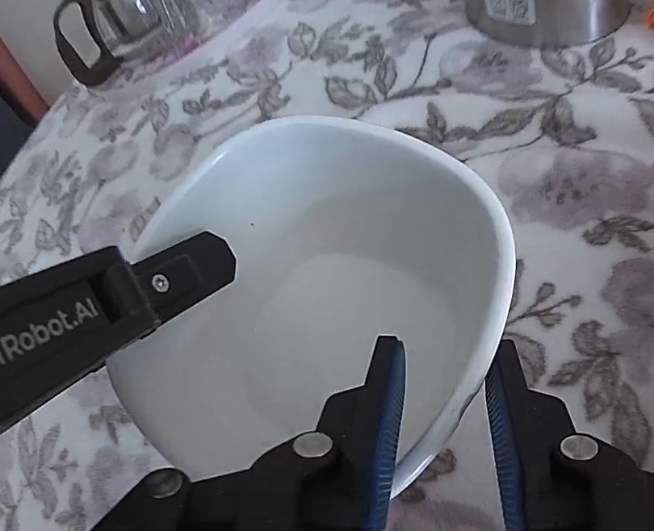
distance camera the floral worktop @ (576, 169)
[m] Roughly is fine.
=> About 0.23 m.
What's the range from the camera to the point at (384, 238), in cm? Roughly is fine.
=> About 16 cm.
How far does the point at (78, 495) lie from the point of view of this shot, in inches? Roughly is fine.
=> About 10 in.
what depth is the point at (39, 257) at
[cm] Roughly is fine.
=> About 38 cm.
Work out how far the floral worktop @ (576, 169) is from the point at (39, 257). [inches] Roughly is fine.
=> About 16 in.
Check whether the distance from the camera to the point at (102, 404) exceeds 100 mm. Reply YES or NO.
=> YES.
